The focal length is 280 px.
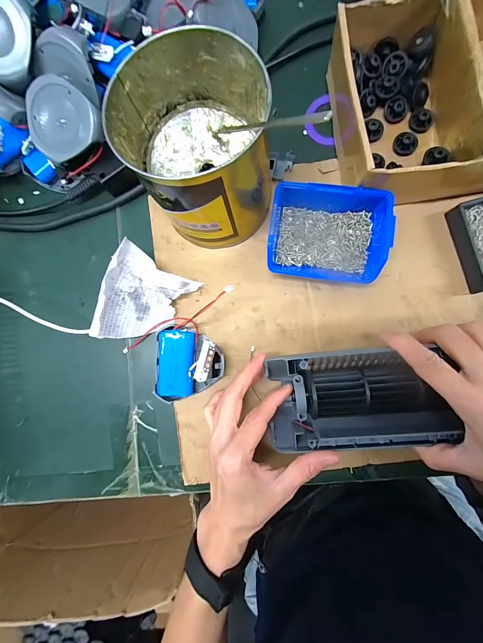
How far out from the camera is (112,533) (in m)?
0.85

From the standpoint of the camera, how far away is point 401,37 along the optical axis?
0.938 feet

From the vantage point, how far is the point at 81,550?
60.9 centimetres

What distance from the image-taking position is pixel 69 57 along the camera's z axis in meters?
0.28

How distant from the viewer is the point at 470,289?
291 mm

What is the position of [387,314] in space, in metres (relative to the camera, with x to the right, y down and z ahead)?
(0.152, -0.007, 0.295)

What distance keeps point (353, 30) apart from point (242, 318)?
0.30m

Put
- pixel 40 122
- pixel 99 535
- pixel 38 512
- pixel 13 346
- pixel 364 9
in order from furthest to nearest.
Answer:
pixel 99 535, pixel 38 512, pixel 13 346, pixel 40 122, pixel 364 9

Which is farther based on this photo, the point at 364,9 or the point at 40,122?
the point at 40,122

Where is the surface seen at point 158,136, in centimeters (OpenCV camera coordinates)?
(-7.8, -17.4, 26.6)

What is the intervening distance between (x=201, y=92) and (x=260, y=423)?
0.986 feet

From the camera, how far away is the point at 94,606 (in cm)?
50.7

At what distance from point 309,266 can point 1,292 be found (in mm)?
360

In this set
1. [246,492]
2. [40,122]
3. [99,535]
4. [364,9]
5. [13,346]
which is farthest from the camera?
[99,535]

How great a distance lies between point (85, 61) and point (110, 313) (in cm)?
25.3

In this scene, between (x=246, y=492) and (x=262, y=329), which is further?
(x=262, y=329)

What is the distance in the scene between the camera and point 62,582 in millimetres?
547

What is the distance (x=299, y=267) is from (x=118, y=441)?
27.4 cm

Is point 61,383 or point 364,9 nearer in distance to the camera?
point 364,9

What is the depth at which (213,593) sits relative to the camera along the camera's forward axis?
0.759ft

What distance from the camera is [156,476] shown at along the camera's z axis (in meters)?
0.30

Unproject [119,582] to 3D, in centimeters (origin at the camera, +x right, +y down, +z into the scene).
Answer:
(-23.7, 50.8, 55.0)

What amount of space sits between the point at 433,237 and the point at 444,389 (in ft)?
0.57
